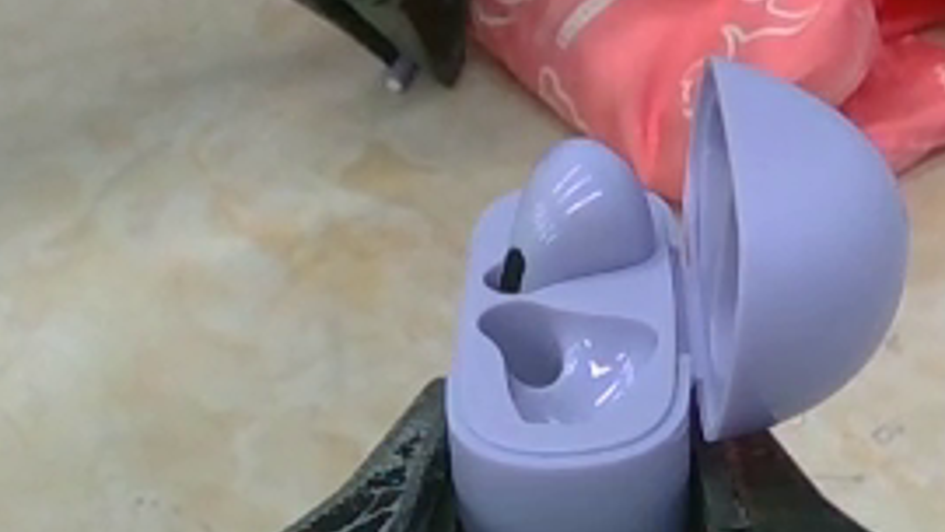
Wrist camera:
Which way should a wrist camera swing, right or left, to re-center its view from the lid to the pale purple earbud at column 582, row 225? Answer: Left.
Poking the lid so it drifts away from the pale purple earbud at column 582, row 225: right or left side, as the camera sees it? Answer: Left.
